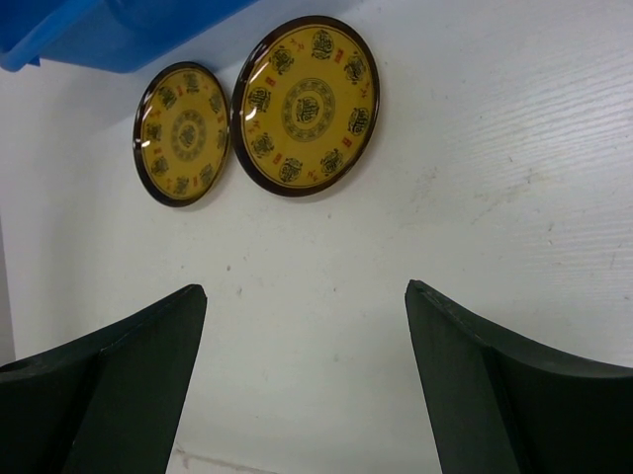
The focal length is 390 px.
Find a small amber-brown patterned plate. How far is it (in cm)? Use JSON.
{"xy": [304, 106], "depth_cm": 34.3}
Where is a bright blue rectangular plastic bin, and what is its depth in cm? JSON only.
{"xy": [111, 35], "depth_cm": 36.9}
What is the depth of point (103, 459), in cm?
7.9
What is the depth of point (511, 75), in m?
0.262
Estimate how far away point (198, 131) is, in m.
0.411
